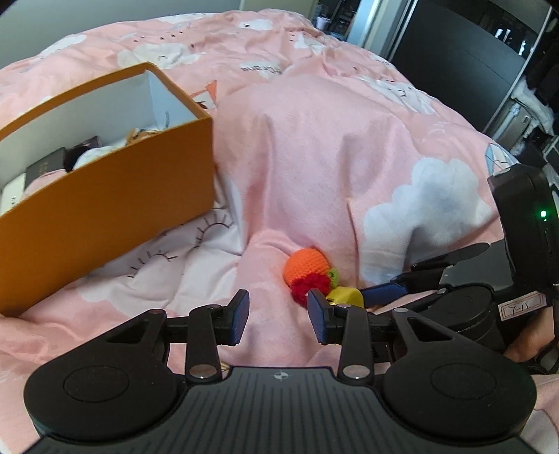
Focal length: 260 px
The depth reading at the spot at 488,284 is 5 inches.
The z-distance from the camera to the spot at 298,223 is 10 inches.
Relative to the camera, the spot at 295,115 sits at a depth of 9 inches.
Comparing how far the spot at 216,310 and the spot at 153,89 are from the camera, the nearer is the spot at 216,310.
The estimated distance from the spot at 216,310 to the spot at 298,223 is 6 inches.
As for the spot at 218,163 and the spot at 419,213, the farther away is the spot at 218,163.
